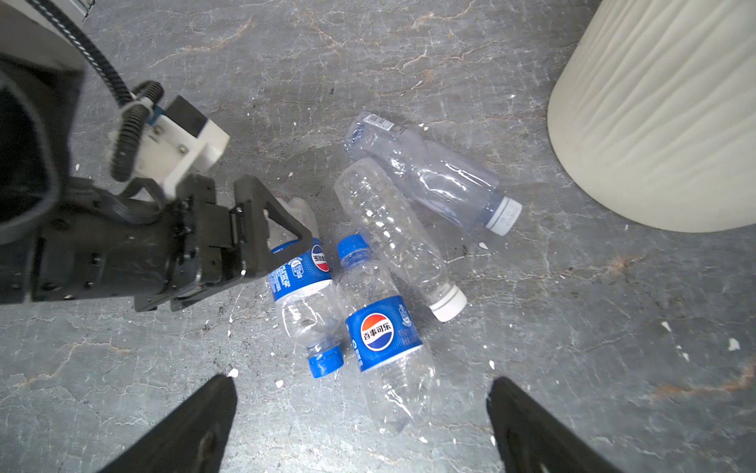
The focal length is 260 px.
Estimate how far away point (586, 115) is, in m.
0.23
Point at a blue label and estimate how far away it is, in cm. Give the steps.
Pixel: (382, 327)
Opposite edges: (352, 344), (410, 318)
Size in the image = √((410 - 352)² + (344 - 318)²) = 64 px
Physical size ≈ 5.2 cm
Distance from the camera = focal length · physical size / size in the image = 260 · 5.2 / 64 = 21.1 cm
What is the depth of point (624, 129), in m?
0.20
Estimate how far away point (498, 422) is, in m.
0.09
